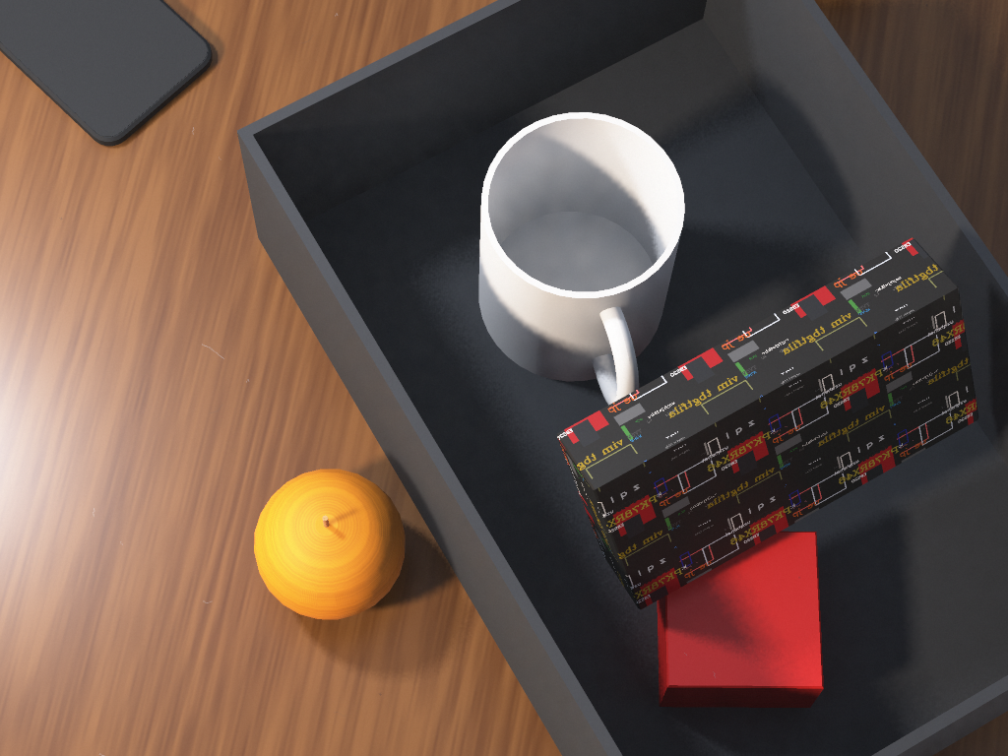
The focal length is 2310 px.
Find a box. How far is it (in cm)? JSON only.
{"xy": [775, 422], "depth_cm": 97.8}
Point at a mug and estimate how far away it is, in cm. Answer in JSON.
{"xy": [579, 237], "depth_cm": 113.7}
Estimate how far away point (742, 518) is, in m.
1.012
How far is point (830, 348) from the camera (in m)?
0.969
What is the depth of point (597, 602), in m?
1.079
